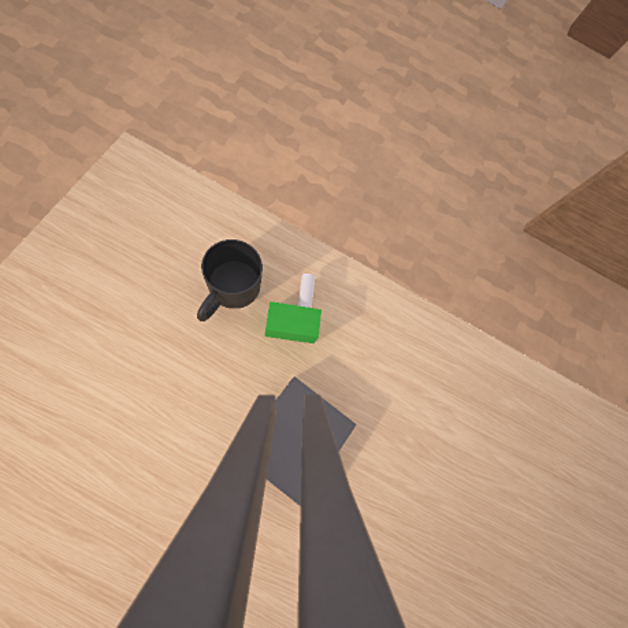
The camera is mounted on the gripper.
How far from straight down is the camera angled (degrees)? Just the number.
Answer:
20
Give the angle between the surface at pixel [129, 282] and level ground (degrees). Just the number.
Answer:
0
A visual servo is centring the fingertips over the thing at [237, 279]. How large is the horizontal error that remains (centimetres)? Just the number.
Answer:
17.7
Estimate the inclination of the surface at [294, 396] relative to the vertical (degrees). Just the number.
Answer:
90
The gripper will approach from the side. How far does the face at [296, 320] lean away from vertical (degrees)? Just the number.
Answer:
90
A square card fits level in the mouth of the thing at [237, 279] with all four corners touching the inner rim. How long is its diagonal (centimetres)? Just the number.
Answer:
6.7
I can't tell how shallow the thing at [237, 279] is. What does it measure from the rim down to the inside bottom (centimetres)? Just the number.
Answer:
5.4
